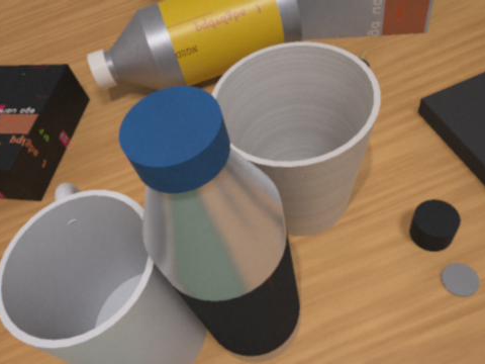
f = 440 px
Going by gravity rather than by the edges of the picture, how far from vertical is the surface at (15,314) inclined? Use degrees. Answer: 0 degrees
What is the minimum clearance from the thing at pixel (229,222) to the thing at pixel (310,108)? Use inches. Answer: 0.6 inches
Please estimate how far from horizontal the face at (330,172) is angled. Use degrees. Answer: 82 degrees
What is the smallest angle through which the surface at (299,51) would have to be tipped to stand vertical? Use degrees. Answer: 10 degrees
